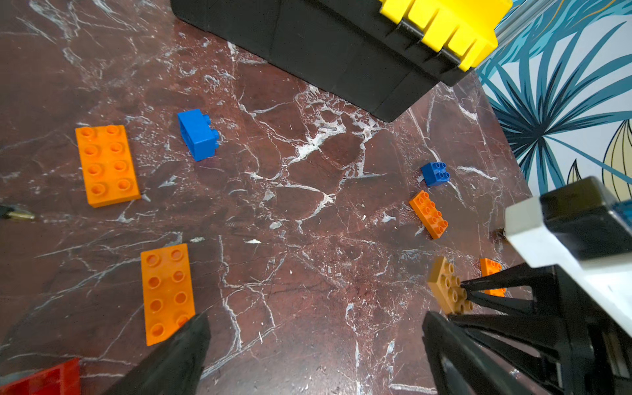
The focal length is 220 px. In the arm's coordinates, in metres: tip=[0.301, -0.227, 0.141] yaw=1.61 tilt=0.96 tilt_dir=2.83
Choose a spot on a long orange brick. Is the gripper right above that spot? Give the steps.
Long orange brick: pixel (167, 293)
Spot straight below the gripper: (251, 310)
Gap right in the picture ≈ -0.069 m
Gap up in the picture ≈ 0.012 m
Picture right, in the arm's axes = (cos(yaw), sin(yaw)) = (cos(1.61), sin(1.61)) = (-0.039, 0.999)
Picture up, in the arm's axes = (-sin(yaw), cos(yaw)) = (-0.999, -0.039)
Move = gap right * picture right + gap up * picture up = -0.069 * (-0.039, 0.999) + 0.012 * (-0.999, -0.039) = (-0.009, -0.069) m
Target = tip + move = (0.301, -0.227) + (-0.009, -0.069) = (0.292, -0.296) m
Length of the move = sqrt((-0.009)^2 + (-0.069)^2) = 0.070 m
Lined up (within 0.02 m)? 0.070 >= 0.02, so no
